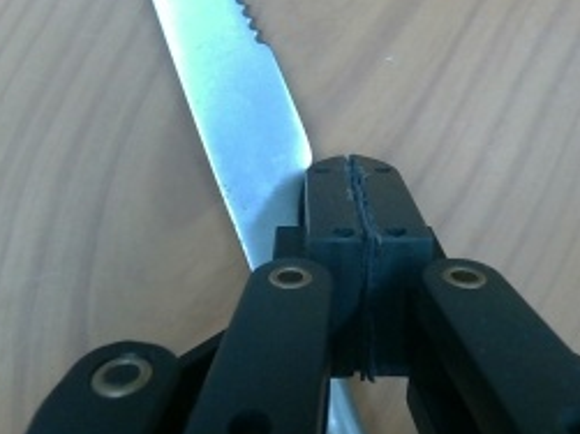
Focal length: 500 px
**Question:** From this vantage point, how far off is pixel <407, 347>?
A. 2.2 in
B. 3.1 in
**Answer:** B

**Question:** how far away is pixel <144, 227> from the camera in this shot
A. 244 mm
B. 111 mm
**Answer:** B

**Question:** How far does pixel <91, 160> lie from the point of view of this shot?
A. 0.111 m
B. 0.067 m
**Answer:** A

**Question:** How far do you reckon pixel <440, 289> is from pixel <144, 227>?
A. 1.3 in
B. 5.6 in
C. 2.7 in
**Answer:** C

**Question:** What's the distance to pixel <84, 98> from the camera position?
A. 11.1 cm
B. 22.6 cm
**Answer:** A

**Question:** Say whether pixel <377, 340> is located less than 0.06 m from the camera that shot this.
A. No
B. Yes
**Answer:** A

